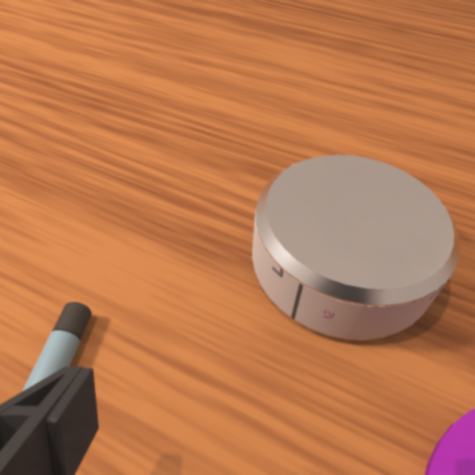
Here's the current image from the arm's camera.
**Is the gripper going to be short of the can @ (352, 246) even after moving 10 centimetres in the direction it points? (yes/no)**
No

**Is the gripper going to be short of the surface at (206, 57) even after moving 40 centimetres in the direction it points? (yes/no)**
No

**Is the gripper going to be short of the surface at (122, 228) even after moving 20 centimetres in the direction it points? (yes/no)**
No

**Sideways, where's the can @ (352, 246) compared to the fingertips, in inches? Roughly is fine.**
Approximately 1 inch right.

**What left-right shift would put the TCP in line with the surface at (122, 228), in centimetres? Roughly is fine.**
That's 7 centimetres left.

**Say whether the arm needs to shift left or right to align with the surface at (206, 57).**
Left, that's it.

